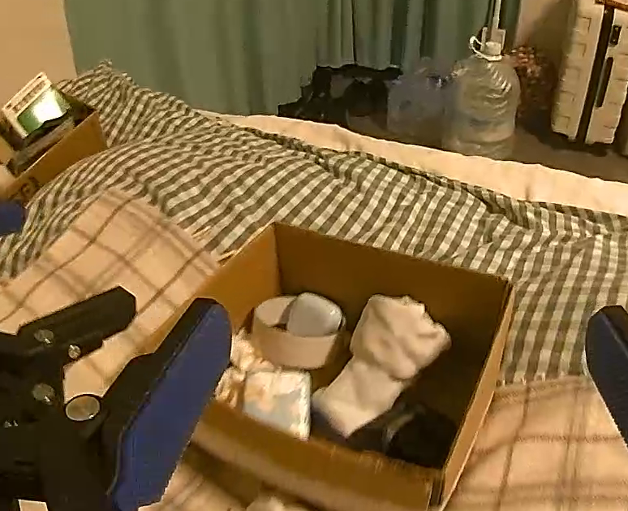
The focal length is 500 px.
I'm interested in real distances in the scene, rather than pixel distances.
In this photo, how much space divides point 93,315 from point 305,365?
0.254 m

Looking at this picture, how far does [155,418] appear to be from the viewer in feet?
0.283

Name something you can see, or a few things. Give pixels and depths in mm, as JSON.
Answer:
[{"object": "tissue pack", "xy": [273, 400], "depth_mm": 386}, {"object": "pale blue earbud case", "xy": [313, 317], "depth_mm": 455}, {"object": "brown cardboard box", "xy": [321, 465], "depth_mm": 285}, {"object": "rolled white cloth", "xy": [386, 364], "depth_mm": 388}]

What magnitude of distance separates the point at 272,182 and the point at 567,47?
1.580 metres

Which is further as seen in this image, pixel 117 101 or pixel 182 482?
pixel 117 101

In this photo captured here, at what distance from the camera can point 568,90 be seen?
5.539ft

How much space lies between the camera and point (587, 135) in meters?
1.772

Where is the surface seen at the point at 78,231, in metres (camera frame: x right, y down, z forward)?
(-0.246, -0.016, 0.479)

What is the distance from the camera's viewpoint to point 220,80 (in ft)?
5.195

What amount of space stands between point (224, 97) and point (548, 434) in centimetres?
155.0

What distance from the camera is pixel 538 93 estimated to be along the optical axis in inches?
73.57

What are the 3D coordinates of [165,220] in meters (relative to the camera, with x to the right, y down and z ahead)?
(-0.154, -0.031, 0.500)

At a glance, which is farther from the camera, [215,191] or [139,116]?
[139,116]

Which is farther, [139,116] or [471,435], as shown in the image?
[139,116]

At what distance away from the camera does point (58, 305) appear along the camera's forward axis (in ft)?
1.391

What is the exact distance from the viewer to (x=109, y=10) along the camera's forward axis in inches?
40.75

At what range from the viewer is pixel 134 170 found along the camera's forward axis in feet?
1.831

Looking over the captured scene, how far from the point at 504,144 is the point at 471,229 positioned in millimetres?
1343
